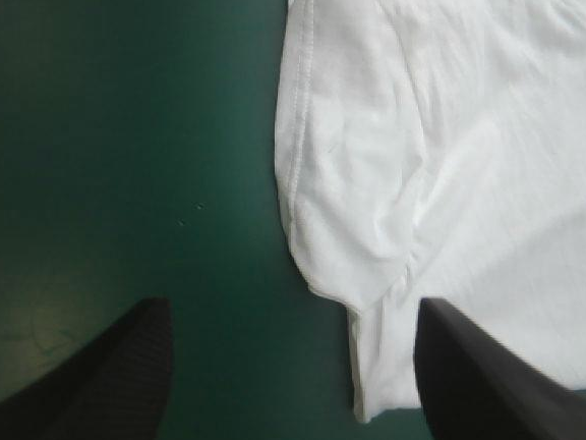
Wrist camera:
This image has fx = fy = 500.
Prompt: In the end effector's frame, what is the left/right and up/down move toward the T-shirt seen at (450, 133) (cm)? Roughly is fine. Don't use digits.
Response: Right by nine centimetres and up by zero centimetres

Prompt: Distance the end effector must still advance to draw even with the T-shirt (cm)? Roughly is fine. Don't use digits.
Response: Nineteen centimetres

